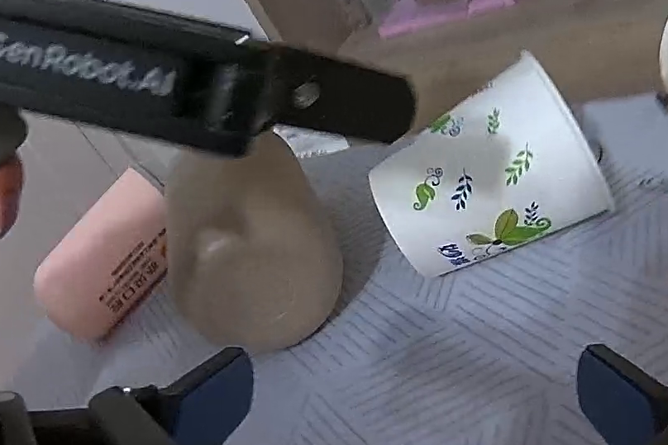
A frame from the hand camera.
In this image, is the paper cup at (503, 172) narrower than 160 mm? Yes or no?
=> Yes.
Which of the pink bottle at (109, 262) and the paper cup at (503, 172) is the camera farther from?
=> The pink bottle.
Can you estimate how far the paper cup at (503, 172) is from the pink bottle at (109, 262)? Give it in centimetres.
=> About 23.7 cm.
